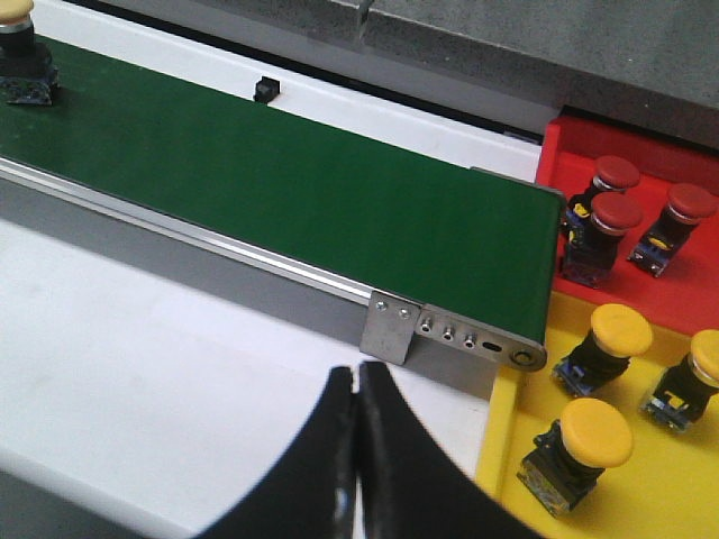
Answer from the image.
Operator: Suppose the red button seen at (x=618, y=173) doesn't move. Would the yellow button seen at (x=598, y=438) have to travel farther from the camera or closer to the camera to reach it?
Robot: Farther.
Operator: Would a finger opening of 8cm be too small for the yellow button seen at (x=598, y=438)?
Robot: No.
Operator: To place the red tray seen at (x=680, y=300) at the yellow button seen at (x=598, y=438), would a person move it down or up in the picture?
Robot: Down.
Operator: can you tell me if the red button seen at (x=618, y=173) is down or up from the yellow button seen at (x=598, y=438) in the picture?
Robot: Up.
